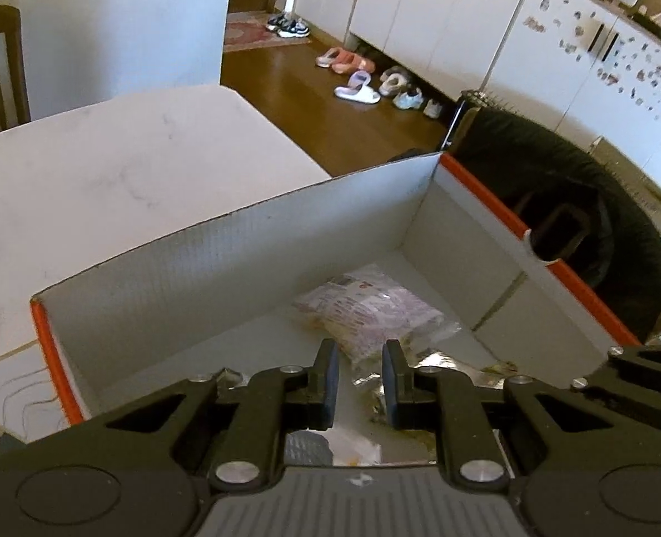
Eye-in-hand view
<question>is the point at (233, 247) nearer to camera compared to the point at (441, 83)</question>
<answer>Yes</answer>
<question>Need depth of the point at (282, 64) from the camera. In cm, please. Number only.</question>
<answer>220.3</answer>
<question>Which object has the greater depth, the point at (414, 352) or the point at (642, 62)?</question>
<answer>point at (642, 62)</answer>
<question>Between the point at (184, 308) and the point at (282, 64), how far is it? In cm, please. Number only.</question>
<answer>230.7</answer>
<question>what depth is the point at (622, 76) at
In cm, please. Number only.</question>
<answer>120.7</answer>
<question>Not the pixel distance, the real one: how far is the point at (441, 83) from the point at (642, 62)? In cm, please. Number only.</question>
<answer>105.2</answer>
